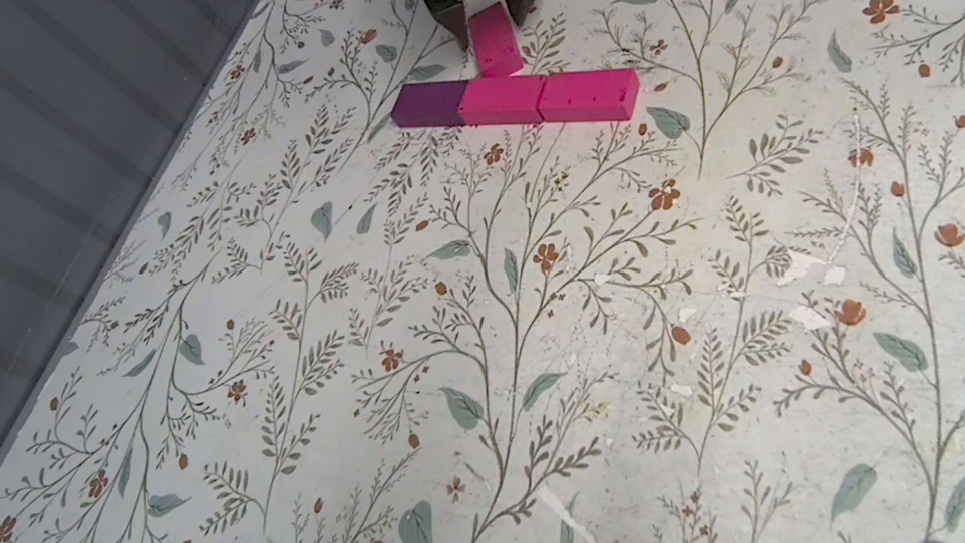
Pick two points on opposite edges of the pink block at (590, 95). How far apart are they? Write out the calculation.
Real span ≈ 6.3 cm
Opposite edges: (541, 95), (637, 95)
Span in pixels = 637 − 541 = 96 px
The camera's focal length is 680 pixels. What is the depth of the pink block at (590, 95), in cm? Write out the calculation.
Depth = focal length × real span / span in pixels = 680 × 6.3 / 96 = 44.6 cm
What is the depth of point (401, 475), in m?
0.352
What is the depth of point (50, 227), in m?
0.533
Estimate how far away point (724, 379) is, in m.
0.316
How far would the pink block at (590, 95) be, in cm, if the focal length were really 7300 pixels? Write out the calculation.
Depth = focal length × real span / span in pixels = 7300 × 6.3 / 96 = 479.1 cm
